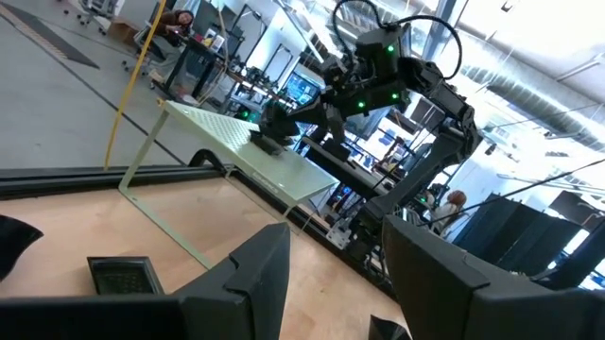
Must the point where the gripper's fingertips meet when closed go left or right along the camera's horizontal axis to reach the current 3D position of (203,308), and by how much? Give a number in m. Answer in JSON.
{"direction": "left", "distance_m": 0.023}

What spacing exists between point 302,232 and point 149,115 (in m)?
3.304

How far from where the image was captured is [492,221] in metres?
4.073

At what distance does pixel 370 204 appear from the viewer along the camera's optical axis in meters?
0.738

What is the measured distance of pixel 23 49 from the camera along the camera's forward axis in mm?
2906

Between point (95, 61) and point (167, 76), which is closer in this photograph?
point (95, 61)

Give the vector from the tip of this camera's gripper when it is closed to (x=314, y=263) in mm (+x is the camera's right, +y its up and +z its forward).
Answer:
(9, -164, 514)

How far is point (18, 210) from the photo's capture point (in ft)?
1.032

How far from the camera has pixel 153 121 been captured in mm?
3342

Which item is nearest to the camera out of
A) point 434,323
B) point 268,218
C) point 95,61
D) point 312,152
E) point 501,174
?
point 434,323

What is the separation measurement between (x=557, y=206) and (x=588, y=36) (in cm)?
208.8

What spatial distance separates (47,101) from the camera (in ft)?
7.689

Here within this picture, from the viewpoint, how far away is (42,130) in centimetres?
197.2

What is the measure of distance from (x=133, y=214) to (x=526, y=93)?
4351 mm

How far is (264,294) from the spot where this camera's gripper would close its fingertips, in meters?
0.046

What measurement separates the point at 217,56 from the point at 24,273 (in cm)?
442.1

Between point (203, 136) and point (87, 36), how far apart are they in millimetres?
5690

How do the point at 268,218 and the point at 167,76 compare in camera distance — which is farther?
the point at 167,76

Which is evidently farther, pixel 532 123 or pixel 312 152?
pixel 532 123

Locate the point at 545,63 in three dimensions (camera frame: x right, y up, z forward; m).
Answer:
(2.660, 1.208, 3.340)

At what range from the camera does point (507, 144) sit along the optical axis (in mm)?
4188

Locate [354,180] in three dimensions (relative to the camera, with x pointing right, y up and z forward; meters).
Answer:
(0.183, -0.029, 1.146)

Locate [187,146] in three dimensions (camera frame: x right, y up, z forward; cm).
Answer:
(-126.8, 28.4, 330.5)

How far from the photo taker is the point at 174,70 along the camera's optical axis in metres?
4.282

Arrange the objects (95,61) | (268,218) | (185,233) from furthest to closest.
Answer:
(95,61) > (268,218) > (185,233)

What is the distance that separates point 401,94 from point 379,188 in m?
0.676

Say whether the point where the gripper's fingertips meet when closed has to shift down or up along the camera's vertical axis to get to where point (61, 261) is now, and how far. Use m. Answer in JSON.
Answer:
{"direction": "down", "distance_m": 0.067}
